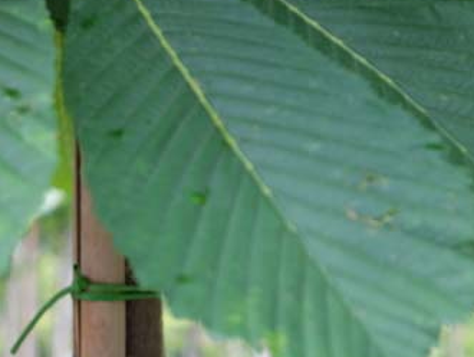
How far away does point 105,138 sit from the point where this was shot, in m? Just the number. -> 0.789
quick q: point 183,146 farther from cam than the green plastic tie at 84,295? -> No.
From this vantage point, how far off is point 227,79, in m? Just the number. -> 0.799
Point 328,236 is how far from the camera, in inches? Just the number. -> 29.8
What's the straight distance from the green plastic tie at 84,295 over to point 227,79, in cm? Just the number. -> 25.1
